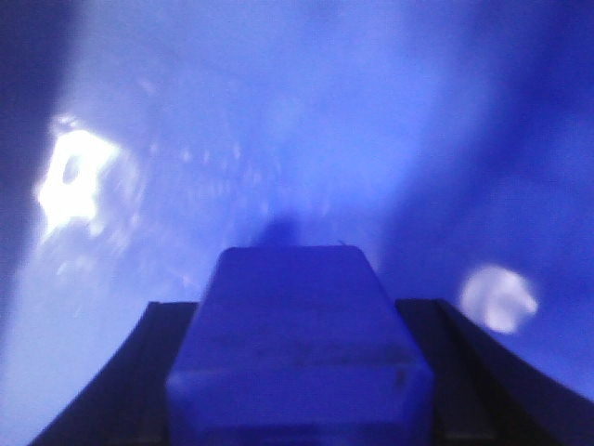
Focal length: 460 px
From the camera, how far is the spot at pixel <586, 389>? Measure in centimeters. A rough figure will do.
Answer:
18 cm or so.
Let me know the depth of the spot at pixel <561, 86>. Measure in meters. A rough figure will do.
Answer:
It's 0.17 m away.
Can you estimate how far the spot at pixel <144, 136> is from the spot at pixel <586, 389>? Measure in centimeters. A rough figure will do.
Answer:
That's roughly 20 cm.
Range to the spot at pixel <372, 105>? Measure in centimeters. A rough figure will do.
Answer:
17 cm from the camera.
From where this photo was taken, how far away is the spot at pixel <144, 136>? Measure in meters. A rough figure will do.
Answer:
Estimated at 0.16 m.
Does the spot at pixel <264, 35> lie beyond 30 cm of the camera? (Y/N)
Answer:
N
